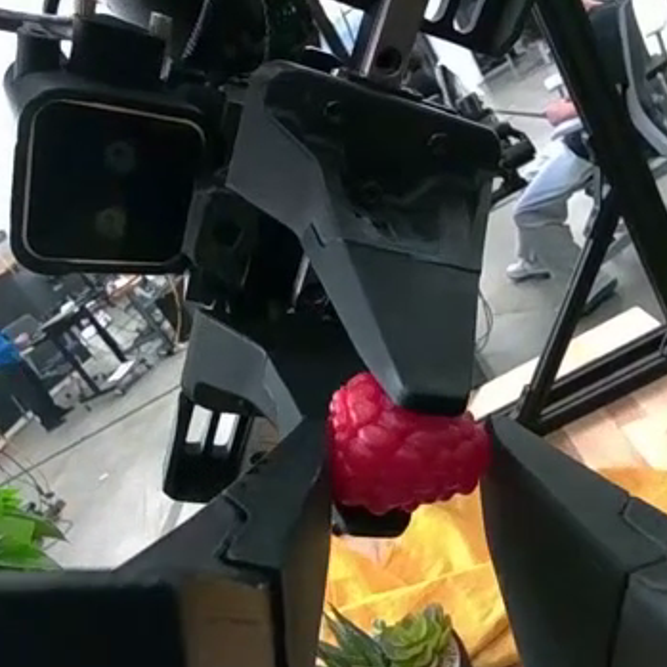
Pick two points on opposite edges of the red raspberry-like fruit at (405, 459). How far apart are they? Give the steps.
Real size ≈ 2.5 cm
Edges: (330, 428), (475, 488)
Apparent size = √((475 - 330)² + (488 - 428)²) = 157 px
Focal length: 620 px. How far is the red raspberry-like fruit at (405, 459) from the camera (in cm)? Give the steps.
Distance from the camera = focal length × real size / apparent size = 620 × 2.5 / 157 = 9.9 cm
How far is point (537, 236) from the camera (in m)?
2.901
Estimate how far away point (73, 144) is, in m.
0.156
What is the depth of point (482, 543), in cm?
63.7
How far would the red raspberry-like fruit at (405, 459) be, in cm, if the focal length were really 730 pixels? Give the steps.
Distance from the camera = focal length × real size / apparent size = 730 × 2.5 / 157 = 11.6 cm
